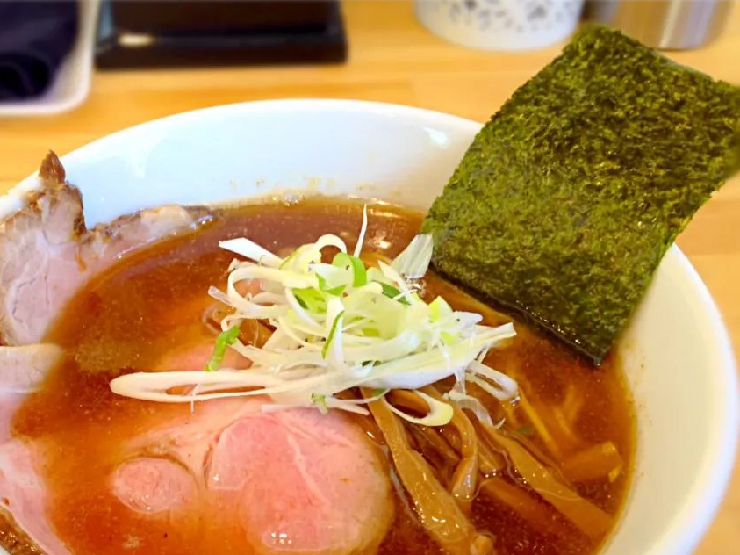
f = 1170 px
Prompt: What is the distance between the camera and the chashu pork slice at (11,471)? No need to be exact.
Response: That's 27 cm.

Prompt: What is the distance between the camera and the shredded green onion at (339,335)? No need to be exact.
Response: That's 28 cm.

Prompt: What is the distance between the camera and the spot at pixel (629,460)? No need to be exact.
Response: That's 28 cm.

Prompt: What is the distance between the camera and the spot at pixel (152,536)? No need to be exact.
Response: That's 27 cm.

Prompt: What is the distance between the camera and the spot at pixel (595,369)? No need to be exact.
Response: That's 31 cm.

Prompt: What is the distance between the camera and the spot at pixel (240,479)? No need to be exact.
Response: That's 28 cm.

